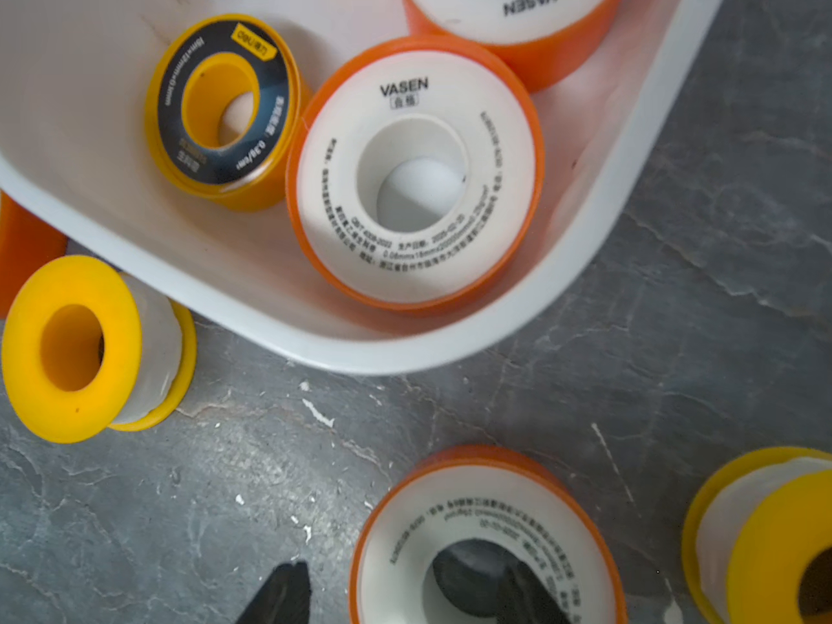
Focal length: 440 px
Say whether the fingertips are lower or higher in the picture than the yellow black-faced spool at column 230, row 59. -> lower
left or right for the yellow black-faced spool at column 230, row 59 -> left
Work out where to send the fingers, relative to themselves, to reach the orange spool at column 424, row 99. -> 0.5 cm right; 8.9 cm up; 7.4 cm forward
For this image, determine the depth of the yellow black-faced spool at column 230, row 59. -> approximately 13.8 cm
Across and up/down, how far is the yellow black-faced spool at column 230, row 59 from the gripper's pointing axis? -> 5.6 cm left; 10.0 cm up
